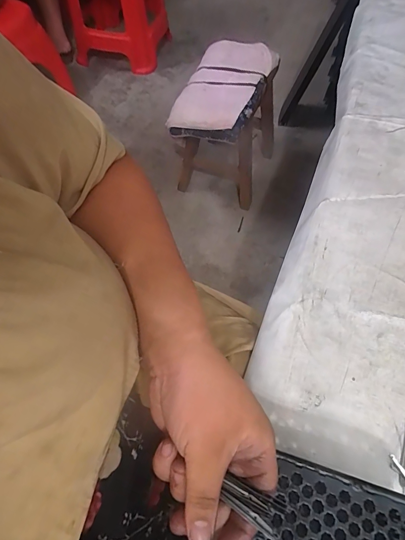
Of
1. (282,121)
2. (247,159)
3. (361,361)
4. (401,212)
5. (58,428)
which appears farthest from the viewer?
(282,121)

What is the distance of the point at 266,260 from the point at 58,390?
35.42 inches

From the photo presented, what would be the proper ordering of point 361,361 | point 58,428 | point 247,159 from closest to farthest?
1. point 58,428
2. point 361,361
3. point 247,159

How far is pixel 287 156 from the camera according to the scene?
1.24 metres

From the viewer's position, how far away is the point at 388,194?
19.06 inches

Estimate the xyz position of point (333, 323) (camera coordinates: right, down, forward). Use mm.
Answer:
(155, 63, 395)

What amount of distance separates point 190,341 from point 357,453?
0.729 ft

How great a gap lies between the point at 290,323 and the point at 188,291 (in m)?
0.17

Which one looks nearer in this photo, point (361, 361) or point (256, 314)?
point (361, 361)

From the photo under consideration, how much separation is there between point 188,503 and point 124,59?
1578 millimetres

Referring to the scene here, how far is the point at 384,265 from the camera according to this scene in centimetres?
43.2

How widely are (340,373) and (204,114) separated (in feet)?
2.33

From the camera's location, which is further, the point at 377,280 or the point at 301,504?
the point at 377,280

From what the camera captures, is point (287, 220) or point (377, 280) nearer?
point (377, 280)

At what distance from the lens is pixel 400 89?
60.3 cm

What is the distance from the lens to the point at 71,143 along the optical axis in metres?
0.27

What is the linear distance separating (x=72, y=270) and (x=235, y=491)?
0.18 m

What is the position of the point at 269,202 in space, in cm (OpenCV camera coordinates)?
(23.3, -23.2, 115.3)

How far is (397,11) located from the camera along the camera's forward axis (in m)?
0.74

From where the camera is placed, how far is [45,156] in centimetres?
23.9

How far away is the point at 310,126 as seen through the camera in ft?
4.16

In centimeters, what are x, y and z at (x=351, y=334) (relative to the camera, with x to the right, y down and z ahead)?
(17.2, 7.4, 38.8)

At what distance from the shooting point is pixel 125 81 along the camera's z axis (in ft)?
4.63
